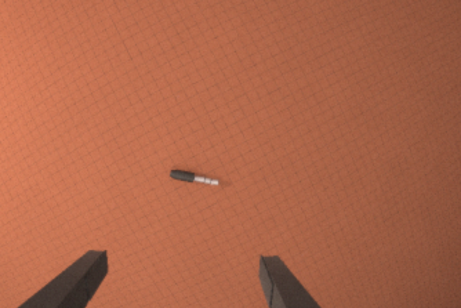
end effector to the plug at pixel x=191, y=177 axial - 23.7 cm.
